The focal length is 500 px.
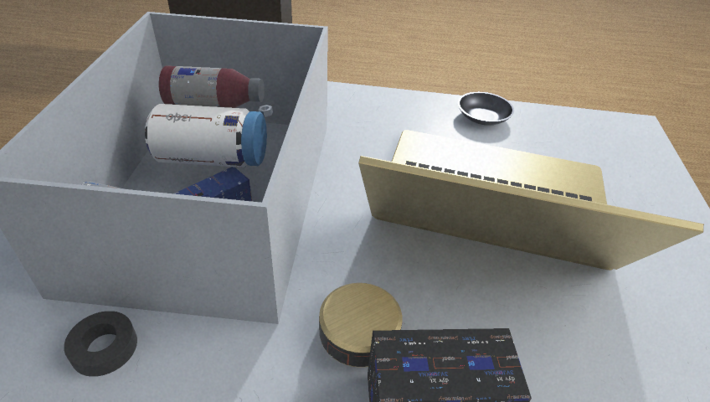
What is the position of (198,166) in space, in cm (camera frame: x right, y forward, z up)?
(-22.8, 72.3, 5.0)

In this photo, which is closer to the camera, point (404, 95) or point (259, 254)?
point (259, 254)

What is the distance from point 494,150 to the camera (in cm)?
77.0

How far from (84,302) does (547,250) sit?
531 mm

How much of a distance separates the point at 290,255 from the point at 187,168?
24.6 cm

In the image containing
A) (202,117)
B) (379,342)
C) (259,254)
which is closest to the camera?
(379,342)

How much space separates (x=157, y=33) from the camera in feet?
2.39

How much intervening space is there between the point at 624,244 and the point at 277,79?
520 mm

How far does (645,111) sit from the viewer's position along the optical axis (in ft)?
7.80

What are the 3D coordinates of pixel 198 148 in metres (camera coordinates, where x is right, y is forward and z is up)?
(-0.193, 0.613, 0.064)

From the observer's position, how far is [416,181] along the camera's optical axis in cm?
48.5

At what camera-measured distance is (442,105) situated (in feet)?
2.91

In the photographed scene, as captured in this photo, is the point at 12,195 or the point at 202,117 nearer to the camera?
the point at 12,195

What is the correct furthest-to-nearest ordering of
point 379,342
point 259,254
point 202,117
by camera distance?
point 202,117
point 259,254
point 379,342

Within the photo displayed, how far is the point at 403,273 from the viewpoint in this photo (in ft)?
1.95

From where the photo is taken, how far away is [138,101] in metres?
0.70

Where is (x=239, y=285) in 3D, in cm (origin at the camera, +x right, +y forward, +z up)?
(-11.5, 49.5, -8.4)

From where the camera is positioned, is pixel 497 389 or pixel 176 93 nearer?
pixel 497 389

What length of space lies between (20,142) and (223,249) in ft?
0.74

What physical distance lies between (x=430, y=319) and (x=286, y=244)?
0.583 ft

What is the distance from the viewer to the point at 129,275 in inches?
19.78

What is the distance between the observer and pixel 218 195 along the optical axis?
0.61 m

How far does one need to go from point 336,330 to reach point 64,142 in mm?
361
